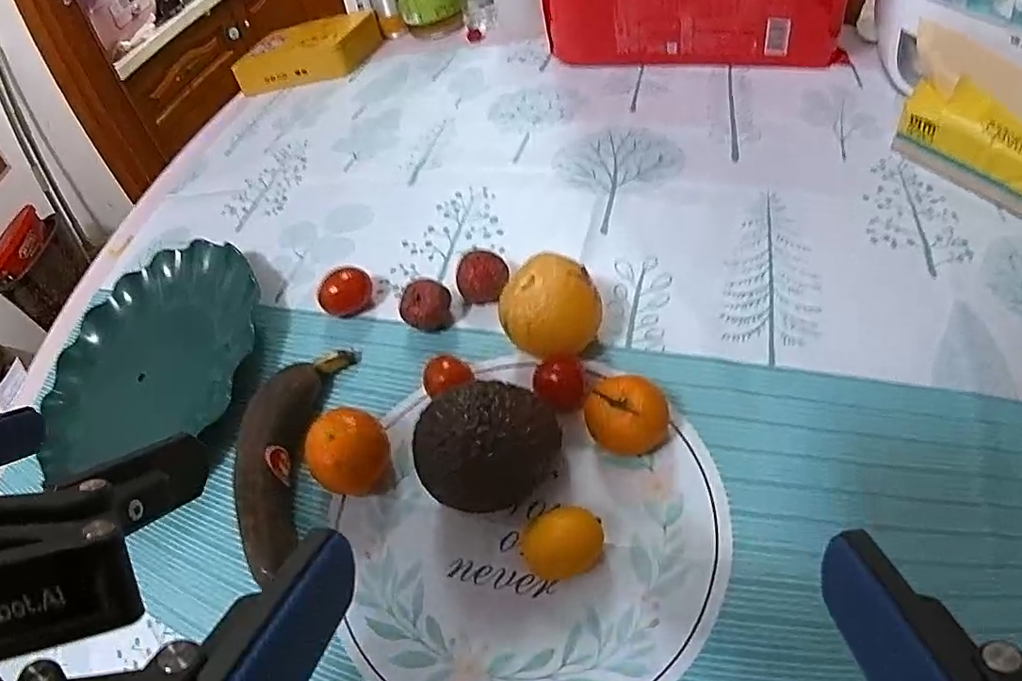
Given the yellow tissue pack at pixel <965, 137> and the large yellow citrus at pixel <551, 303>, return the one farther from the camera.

yellow tissue pack

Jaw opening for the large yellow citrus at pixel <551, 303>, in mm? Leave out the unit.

52

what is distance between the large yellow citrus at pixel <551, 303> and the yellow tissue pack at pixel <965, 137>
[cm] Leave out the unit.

34.1

